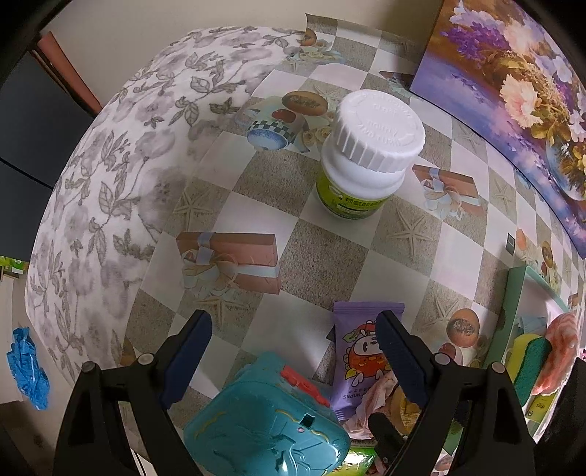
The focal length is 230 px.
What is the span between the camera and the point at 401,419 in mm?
113

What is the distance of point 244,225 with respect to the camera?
0.190 metres

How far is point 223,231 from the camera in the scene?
0.190 m

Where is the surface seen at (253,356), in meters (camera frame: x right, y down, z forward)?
(-0.032, 0.088, 0.172)

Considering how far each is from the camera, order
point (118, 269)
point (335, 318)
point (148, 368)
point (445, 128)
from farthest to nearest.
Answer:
1. point (445, 128)
2. point (118, 269)
3. point (335, 318)
4. point (148, 368)

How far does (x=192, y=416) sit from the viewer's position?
0.526ft

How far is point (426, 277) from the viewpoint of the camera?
179mm

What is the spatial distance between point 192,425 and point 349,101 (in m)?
0.195

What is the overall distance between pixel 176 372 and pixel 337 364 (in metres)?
0.124

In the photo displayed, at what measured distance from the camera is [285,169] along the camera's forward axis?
199 mm

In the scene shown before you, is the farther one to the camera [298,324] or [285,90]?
[285,90]

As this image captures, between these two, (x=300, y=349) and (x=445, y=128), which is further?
(x=445, y=128)

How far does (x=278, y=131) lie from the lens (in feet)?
0.679

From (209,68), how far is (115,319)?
1.165 ft

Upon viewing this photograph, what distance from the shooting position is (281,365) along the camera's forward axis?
14.6 cm

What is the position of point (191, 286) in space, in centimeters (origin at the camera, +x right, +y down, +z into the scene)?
(-8.8, 3.0, 18.2)

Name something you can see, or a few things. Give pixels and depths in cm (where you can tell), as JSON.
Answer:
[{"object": "blue glove", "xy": [28, 370]}, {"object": "green label", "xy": [349, 198], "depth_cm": 13.9}, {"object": "teal plastic toy", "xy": [267, 421], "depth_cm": 8.5}, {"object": "flower painting", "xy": [513, 92]}, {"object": "purple wipes packet", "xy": [361, 352], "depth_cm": 15.2}]

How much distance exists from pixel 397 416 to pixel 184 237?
9.10 inches
